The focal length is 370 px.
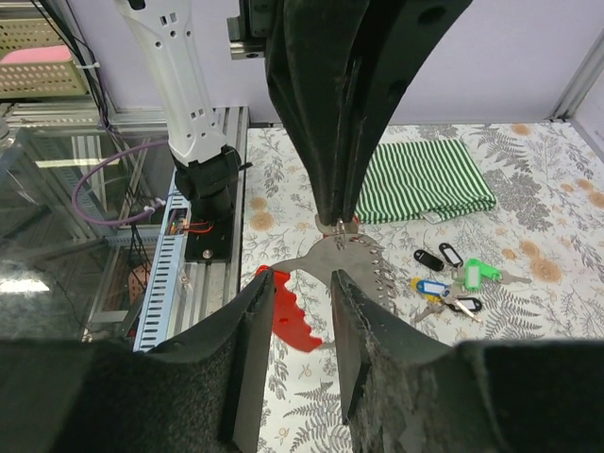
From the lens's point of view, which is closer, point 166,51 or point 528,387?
point 528,387

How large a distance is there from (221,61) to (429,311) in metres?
0.601

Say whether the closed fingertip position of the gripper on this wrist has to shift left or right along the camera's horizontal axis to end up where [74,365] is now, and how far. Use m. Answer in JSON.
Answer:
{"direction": "left", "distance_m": 0.020}

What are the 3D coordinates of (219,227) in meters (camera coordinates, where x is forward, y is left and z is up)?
(0.591, 0.137, 0.005)

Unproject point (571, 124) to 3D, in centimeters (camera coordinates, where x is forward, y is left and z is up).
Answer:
(81.3, -59.3, 23.8)

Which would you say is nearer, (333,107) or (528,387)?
(528,387)

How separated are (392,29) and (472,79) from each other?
79.4cm

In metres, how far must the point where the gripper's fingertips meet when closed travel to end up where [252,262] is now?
0.420

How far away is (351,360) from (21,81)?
3.296ft

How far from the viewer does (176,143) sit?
0.469m

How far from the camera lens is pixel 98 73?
713 mm

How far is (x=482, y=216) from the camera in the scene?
626 millimetres

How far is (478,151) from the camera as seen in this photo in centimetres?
73.3

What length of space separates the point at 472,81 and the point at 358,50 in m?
0.787

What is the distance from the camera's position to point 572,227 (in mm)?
616

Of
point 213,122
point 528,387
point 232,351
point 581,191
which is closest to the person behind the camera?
point 528,387

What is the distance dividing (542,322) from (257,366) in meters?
0.544

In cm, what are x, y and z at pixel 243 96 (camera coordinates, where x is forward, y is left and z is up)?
(79.1, 13.4, 28.8)

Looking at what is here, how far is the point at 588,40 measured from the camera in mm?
728

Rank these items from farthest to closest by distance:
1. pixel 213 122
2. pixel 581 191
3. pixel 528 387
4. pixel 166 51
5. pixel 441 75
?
pixel 441 75 → pixel 581 191 → pixel 213 122 → pixel 166 51 → pixel 528 387

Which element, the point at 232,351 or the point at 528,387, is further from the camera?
the point at 232,351

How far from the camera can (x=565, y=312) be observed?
519 mm

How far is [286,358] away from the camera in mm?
474

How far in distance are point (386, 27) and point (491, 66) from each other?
0.796 meters

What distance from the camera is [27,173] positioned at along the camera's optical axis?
67.9cm

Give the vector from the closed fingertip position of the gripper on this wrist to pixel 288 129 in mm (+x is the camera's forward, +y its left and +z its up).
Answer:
(39, 8, 70)

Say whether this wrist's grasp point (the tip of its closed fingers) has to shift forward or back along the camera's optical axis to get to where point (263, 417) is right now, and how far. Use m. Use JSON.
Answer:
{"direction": "forward", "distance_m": 0.280}
